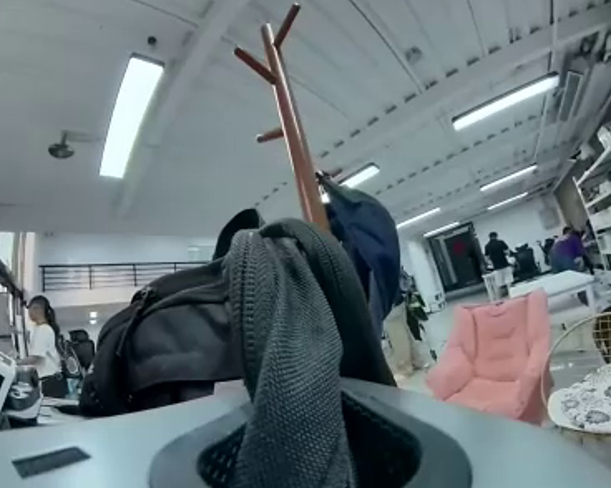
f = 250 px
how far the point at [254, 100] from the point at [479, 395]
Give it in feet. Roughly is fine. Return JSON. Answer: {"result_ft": 9}
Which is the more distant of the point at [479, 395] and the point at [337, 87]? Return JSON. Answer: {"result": "point at [337, 87]"}
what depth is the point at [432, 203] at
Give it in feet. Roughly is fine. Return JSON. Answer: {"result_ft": 15}
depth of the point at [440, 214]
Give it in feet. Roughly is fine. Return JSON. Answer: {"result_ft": 15}
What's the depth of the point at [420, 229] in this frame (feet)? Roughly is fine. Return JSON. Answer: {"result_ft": 16}
